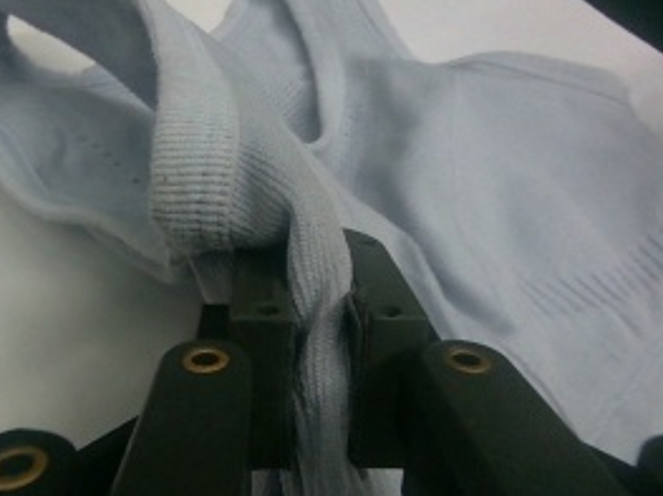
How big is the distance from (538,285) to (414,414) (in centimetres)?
17.4

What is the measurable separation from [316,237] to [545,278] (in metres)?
0.168

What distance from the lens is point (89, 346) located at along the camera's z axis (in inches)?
6.72

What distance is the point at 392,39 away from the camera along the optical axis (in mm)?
295

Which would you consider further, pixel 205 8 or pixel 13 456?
pixel 205 8

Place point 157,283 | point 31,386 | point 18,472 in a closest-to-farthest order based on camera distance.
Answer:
point 18,472, point 31,386, point 157,283

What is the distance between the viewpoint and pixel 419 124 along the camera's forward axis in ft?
0.831

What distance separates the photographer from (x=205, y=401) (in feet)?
0.211

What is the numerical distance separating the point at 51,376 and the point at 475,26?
31.1cm

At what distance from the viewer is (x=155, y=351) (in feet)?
0.581

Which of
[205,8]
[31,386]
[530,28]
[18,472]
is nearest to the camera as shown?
[18,472]

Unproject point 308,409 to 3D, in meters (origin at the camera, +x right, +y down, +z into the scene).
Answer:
(-0.004, 0.026, 0.088)

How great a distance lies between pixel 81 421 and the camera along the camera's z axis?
0.517ft

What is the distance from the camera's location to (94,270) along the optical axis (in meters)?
0.185

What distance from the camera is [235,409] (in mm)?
63

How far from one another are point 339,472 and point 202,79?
0.248 feet

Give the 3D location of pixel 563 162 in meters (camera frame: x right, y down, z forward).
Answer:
(0.104, -0.039, 0.266)

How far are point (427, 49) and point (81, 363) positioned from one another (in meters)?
0.254

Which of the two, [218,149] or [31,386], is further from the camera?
[31,386]

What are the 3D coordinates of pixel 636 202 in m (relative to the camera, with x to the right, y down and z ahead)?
(0.135, -0.020, 0.266)

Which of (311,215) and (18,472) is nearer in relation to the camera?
(18,472)

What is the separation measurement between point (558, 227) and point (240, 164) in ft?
0.634

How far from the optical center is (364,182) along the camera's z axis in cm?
23.8
